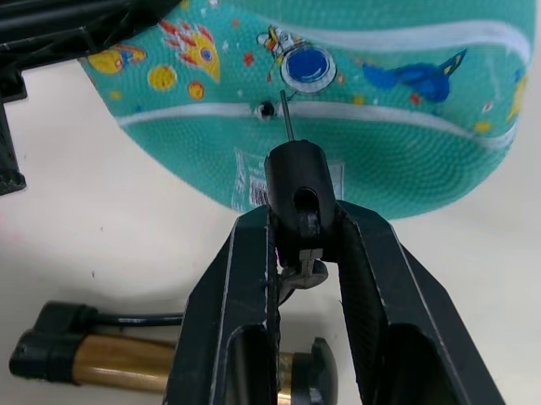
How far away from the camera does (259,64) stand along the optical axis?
138 mm

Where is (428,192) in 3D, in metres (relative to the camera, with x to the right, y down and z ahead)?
(0.059, -0.004, 0.138)

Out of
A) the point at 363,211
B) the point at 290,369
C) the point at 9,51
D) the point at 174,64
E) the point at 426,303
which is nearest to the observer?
the point at 426,303

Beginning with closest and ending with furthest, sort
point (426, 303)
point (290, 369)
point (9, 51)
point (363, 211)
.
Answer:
1. point (426, 303)
2. point (363, 211)
3. point (9, 51)
4. point (290, 369)

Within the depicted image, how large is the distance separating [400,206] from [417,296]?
3.47 inches

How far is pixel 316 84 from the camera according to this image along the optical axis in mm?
132

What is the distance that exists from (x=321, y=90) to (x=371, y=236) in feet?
0.245

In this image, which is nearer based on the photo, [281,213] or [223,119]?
[281,213]

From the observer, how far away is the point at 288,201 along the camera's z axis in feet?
0.301

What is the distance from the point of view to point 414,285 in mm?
65

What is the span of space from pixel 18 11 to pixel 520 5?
0.154 metres

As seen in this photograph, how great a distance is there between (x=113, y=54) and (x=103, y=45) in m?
0.016

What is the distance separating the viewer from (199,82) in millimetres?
154

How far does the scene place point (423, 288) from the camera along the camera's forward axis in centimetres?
6.5

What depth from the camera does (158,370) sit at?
0.202 meters

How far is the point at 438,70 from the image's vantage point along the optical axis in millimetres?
101

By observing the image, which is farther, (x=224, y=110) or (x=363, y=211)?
(x=224, y=110)

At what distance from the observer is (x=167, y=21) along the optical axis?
0.138m

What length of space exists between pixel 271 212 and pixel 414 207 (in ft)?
0.244

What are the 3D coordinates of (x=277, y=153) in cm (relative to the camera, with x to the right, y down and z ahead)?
(0.2, -1.4, 10.1)

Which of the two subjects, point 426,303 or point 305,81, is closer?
point 426,303

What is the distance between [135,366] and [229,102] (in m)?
0.154

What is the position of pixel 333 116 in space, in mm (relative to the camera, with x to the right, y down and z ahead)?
(24, -32, 137)
